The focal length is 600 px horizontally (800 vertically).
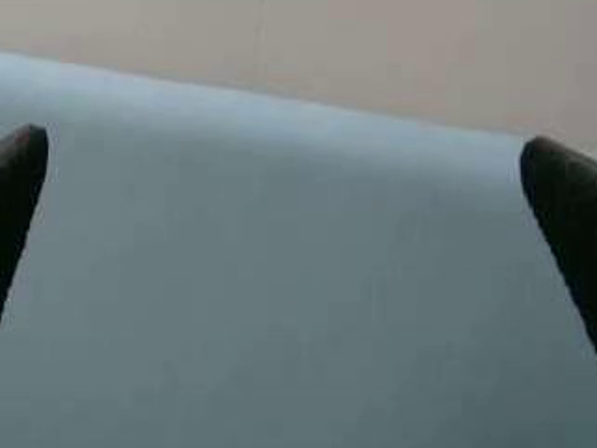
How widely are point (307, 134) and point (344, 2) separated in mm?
449

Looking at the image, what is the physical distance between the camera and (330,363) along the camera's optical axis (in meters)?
0.414

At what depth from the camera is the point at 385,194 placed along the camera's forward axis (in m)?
0.392

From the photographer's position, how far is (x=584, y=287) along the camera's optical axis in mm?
109

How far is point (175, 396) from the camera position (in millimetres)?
404

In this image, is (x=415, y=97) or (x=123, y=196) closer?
(x=123, y=196)

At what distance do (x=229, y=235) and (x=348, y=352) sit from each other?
0.329ft

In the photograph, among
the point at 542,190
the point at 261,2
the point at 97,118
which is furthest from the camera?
the point at 261,2

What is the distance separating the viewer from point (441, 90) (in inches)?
33.07

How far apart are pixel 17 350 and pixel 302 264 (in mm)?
192

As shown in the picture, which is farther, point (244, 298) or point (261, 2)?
point (261, 2)

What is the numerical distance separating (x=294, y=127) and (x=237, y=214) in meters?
0.055

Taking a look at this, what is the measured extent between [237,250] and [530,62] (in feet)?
1.989

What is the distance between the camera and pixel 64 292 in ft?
1.244

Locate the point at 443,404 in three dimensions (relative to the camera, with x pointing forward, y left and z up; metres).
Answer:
(0.432, -0.097, -0.091)

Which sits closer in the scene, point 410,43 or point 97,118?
point 97,118

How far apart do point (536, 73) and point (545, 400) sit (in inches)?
19.71

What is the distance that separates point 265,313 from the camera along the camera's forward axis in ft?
1.311

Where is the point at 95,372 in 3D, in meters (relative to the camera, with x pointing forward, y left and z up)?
(0.393, 0.134, -0.074)

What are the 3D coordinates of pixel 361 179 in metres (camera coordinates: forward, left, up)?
(0.388, -0.039, 0.022)

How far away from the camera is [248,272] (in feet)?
1.286

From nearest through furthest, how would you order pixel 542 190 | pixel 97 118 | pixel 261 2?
pixel 542 190 < pixel 97 118 < pixel 261 2

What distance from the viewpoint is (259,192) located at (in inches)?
14.99
